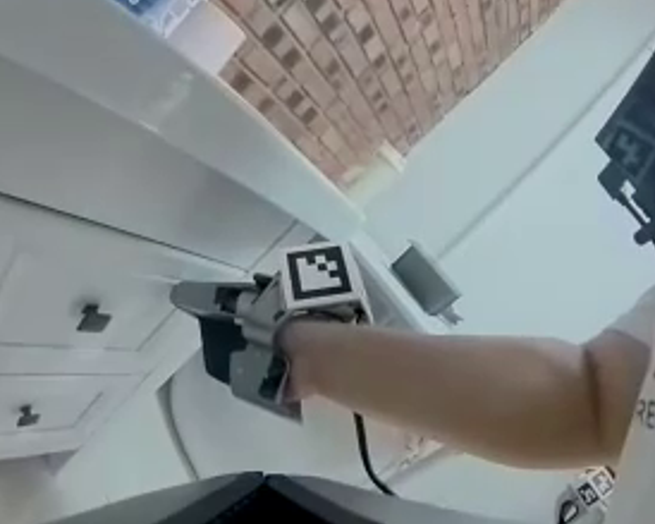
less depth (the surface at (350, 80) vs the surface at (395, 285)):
The surface at (395, 285).
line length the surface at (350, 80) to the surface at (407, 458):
44.9 inches.
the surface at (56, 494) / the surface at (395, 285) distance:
33.0 inches.
